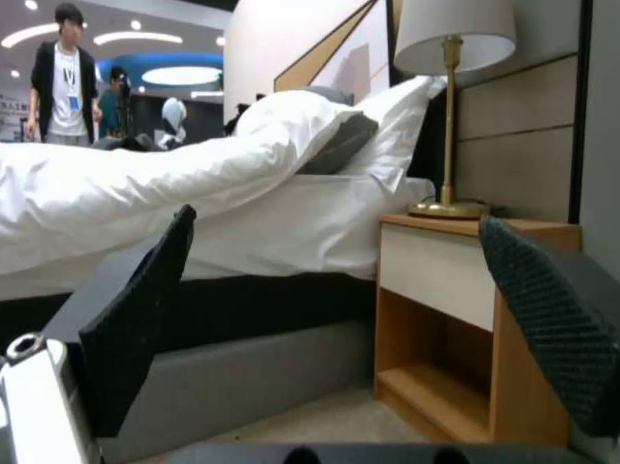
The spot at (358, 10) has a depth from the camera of 143.3 centimeters.
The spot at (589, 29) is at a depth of 76.8 centimeters.
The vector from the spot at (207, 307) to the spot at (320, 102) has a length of 53.4 centimeters.
